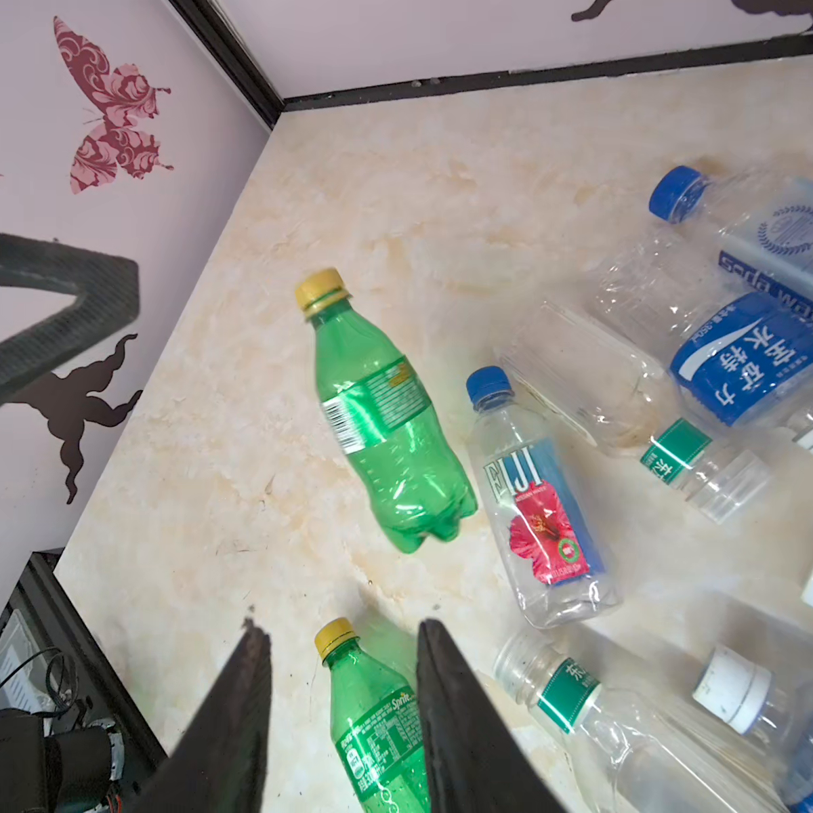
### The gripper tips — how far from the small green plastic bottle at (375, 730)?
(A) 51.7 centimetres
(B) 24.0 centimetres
(B) 24.0 centimetres

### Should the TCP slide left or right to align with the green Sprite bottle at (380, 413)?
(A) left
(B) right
(B) right

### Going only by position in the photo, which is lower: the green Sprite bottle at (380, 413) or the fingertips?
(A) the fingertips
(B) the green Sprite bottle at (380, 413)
(A) the fingertips

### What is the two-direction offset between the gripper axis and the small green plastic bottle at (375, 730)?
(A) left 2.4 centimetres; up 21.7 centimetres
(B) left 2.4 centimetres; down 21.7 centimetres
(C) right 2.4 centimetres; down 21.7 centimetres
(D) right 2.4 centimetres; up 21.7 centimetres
(C) right 2.4 centimetres; down 21.7 centimetres

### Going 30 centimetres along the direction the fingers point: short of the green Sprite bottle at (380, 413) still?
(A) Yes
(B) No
(B) No

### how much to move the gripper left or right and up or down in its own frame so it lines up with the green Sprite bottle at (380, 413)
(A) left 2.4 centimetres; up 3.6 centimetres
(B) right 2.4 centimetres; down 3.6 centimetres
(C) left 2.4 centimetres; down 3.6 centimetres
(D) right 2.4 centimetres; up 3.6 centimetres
(B) right 2.4 centimetres; down 3.6 centimetres

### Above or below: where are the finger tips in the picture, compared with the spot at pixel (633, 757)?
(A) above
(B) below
(A) above

